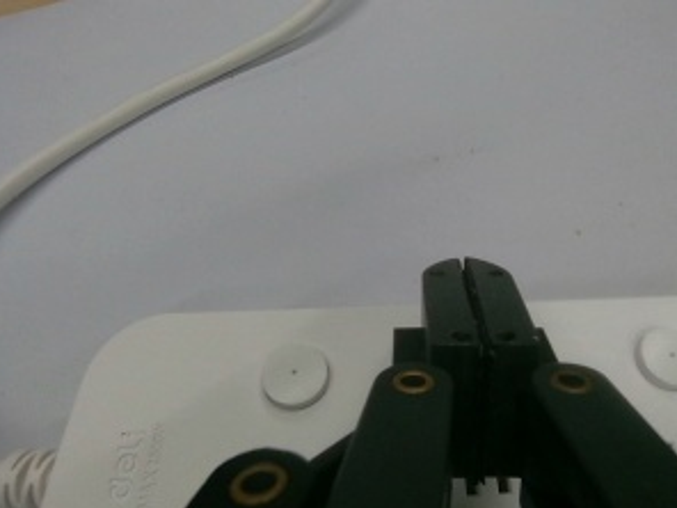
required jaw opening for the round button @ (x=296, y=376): 1.4 cm.
